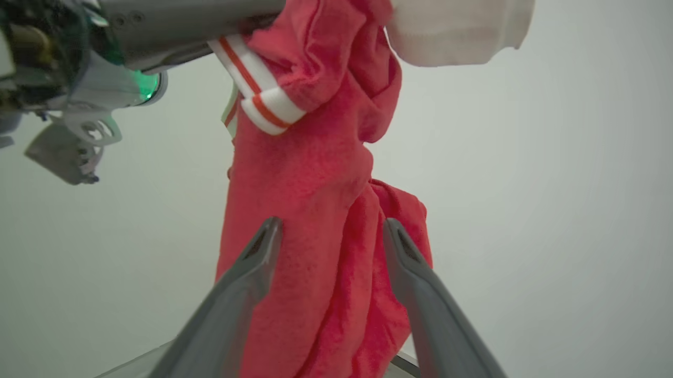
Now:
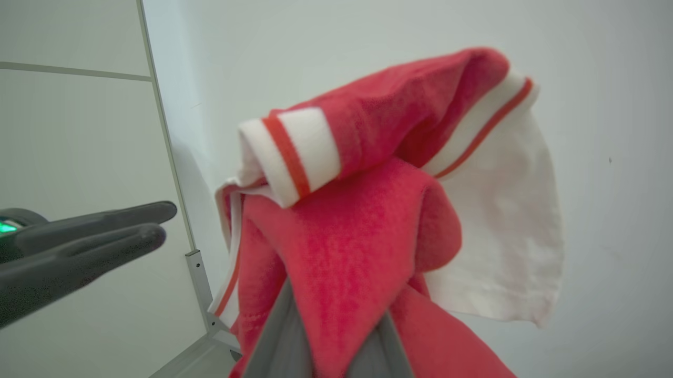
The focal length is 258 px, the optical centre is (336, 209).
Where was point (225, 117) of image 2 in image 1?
hidden
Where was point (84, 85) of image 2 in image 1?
hidden
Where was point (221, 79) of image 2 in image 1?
hidden
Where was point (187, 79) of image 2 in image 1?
hidden
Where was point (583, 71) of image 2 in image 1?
out of view
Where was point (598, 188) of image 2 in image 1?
out of view
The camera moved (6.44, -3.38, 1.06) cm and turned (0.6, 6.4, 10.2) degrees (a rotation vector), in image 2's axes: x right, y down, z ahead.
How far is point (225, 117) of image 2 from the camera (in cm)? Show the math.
In image 1: hidden, so can't triangulate
Depth by eye ≈ 61.2 cm
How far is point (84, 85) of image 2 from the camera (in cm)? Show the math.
In image 1: hidden, so can't triangulate
Depth by eye ≈ 41.5 cm
